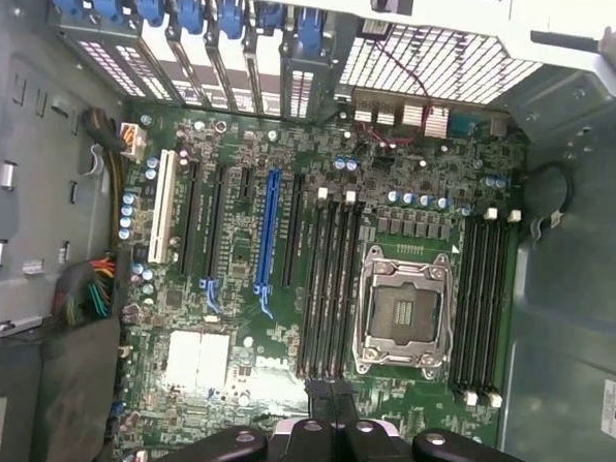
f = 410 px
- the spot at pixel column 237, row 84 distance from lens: 10.7 inches
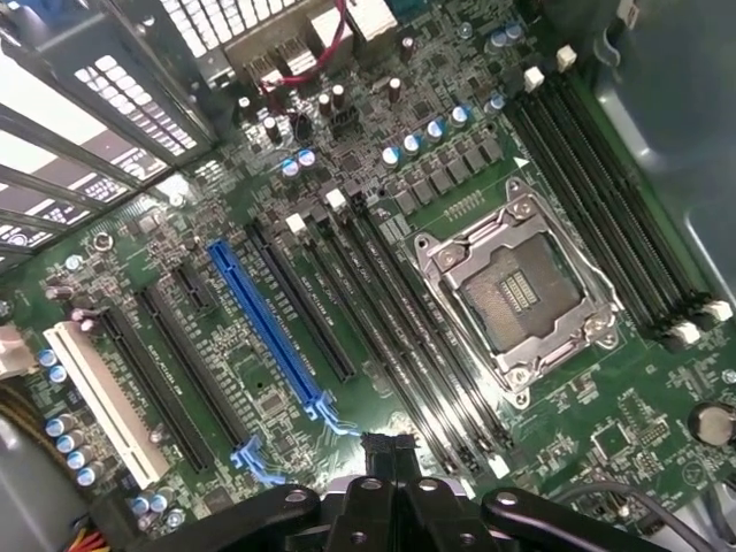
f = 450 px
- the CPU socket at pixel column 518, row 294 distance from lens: 9.1 inches
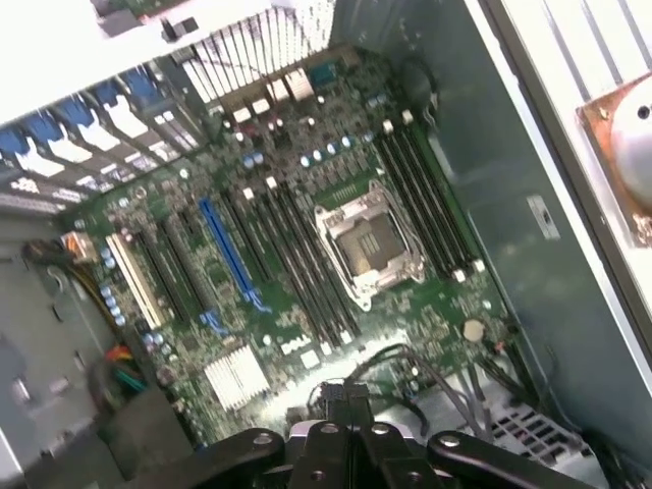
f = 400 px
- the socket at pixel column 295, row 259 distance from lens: 14.2 inches
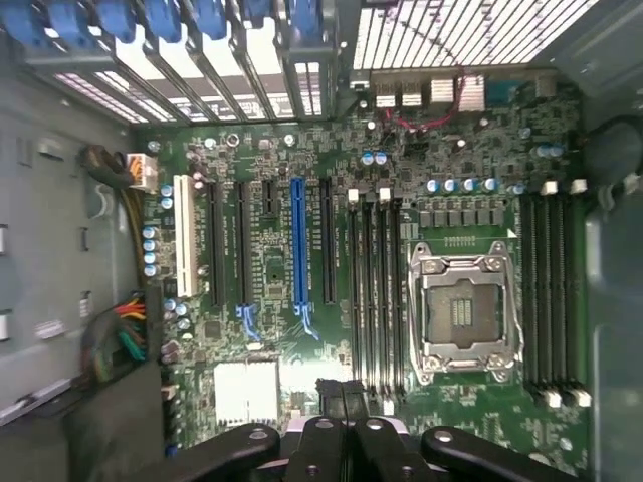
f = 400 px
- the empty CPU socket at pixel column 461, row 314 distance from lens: 11.3 inches
